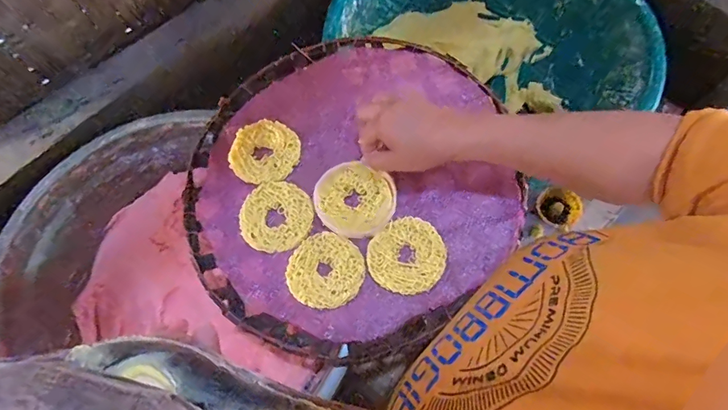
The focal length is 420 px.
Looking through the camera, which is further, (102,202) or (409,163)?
(102,202)

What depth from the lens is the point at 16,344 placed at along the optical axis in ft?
1.58

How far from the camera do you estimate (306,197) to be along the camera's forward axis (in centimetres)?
47.6

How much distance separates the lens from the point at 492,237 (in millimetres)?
443

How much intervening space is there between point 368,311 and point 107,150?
0.41 meters

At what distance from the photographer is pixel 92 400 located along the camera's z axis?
190 mm

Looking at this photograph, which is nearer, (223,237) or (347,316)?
(347,316)

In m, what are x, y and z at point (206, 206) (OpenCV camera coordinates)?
(-0.181, 0.002, 0.488)

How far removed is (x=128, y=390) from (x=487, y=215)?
359mm

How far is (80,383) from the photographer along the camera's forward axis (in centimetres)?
19.4

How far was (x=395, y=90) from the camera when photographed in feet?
1.72

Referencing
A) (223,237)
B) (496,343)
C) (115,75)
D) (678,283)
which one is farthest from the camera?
(115,75)

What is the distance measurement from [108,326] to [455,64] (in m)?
0.59

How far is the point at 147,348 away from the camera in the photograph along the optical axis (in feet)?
0.81

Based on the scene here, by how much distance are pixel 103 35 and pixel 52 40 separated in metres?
0.07

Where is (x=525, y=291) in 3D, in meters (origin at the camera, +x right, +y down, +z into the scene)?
(0.119, 0.064, 0.312)

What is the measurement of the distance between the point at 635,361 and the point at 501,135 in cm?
23.1

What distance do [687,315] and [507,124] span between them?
22.7cm

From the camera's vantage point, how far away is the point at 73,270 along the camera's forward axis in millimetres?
551

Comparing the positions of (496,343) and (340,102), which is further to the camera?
(340,102)

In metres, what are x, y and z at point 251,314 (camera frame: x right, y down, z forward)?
(-0.116, 0.113, 0.439)

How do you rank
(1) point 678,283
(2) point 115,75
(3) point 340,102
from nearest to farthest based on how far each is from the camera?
(1) point 678,283 < (3) point 340,102 < (2) point 115,75

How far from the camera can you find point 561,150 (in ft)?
1.24
